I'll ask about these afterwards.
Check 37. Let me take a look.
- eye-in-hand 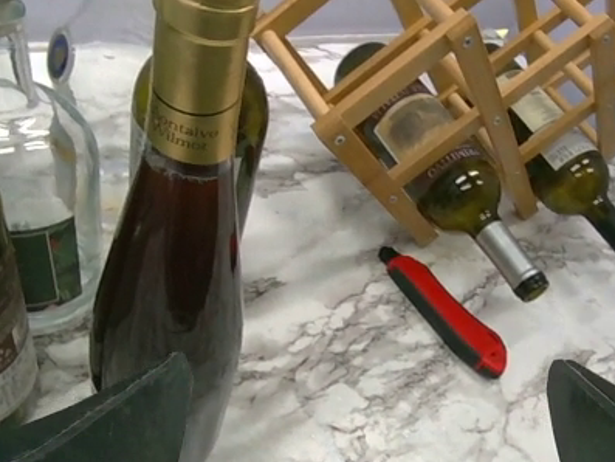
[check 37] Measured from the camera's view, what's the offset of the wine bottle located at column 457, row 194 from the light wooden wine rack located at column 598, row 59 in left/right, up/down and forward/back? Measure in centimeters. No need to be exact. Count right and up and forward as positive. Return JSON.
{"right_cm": -11, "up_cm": -11, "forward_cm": 2}
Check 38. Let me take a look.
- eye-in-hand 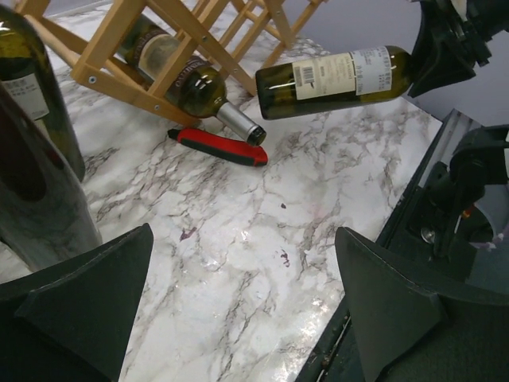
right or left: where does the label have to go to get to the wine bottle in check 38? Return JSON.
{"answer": "right"}
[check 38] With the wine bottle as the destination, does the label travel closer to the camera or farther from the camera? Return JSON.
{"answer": "farther"}
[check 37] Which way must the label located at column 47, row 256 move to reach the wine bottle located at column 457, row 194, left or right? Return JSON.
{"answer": "right"}
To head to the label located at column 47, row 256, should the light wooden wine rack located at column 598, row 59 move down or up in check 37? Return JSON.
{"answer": "down"}
